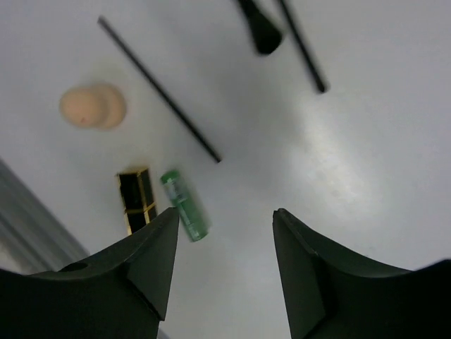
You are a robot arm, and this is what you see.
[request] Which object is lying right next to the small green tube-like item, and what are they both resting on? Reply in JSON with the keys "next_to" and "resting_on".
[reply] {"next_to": "a small black and gold rectangular item", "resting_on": "a pale grey surface"}
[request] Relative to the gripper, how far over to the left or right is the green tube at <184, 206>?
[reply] The horizontal offset in the image from the tool tip to the green tube at <184, 206> is 1.5 inches left.
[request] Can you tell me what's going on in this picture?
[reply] A blurry view past two black gripper fingers shows a pale surface scattered with small things, including thin dark sticks, a beige rounded object, a black and gold rectangular item and a green tube-like item.
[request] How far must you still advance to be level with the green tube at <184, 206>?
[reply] The approach depth from the fingertips to the green tube at <184, 206> is about 2.4 inches.
